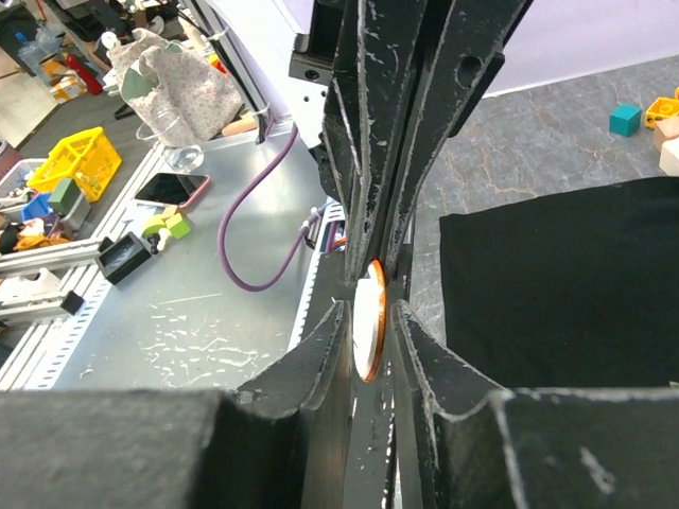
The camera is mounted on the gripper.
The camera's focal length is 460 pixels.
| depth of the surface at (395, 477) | 37.9 cm. |
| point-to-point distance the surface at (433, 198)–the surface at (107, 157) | 287.8 cm. |
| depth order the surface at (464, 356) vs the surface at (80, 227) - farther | The surface at (80, 227). |
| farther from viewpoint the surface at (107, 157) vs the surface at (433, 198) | The surface at (107, 157). |
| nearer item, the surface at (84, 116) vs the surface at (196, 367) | The surface at (196, 367). |
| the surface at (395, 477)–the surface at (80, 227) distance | 275.2 cm. |
